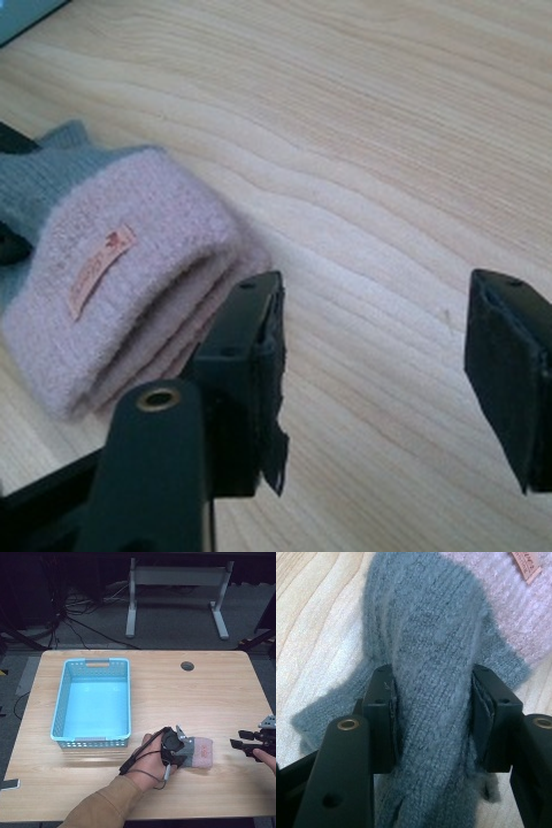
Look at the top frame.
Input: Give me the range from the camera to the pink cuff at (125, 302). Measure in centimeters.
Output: about 15.5 cm
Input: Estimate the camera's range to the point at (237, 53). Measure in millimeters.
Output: about 268 mm
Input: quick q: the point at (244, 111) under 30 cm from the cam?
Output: yes
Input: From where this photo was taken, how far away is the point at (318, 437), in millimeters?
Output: about 161 mm
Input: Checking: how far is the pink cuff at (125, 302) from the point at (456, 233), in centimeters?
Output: about 12.2 cm
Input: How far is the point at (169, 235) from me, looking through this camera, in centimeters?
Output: about 15.9 cm
